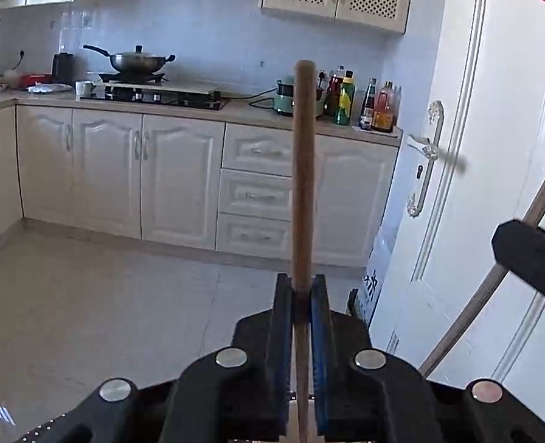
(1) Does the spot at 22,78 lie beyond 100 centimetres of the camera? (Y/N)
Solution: Y.
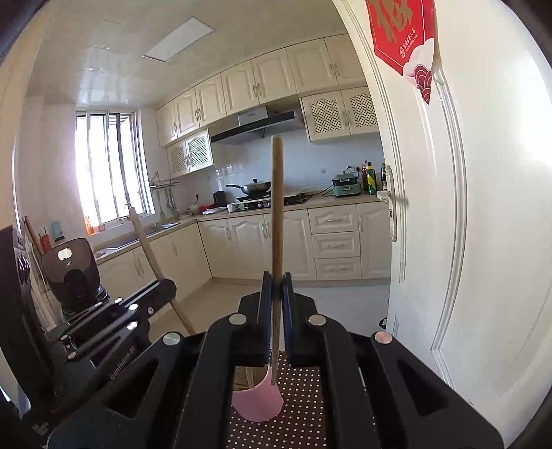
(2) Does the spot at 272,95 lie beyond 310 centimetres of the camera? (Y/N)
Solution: N.
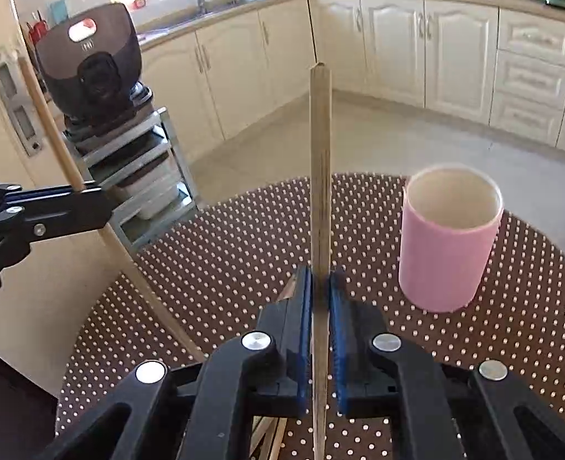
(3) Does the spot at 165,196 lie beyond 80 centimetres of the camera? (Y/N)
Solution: Y.
